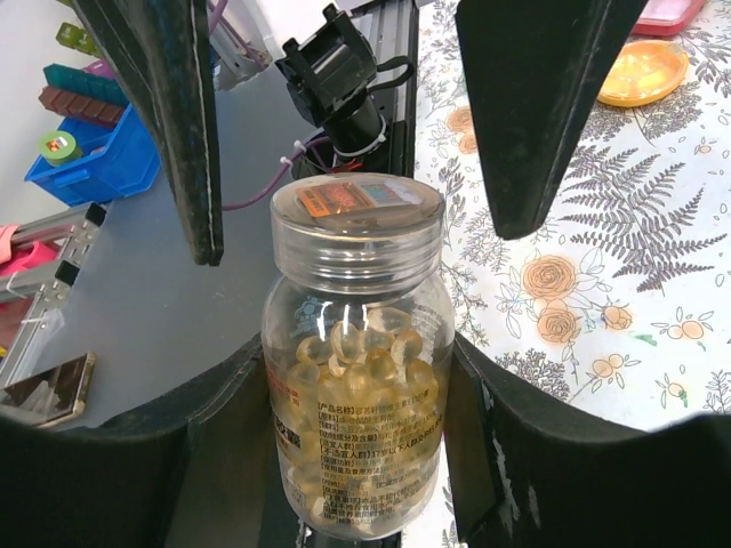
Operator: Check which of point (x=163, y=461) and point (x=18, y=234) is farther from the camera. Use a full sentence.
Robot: As for point (x=163, y=461) and point (x=18, y=234), the farther away is point (x=18, y=234).
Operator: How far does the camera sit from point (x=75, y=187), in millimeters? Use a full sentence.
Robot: Seen from the camera, point (x=75, y=187) lies at a depth of 682 mm.
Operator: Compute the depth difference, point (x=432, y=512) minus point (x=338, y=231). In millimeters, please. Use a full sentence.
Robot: The camera's distance to point (x=432, y=512) is greater than its distance to point (x=338, y=231) by 210 mm.
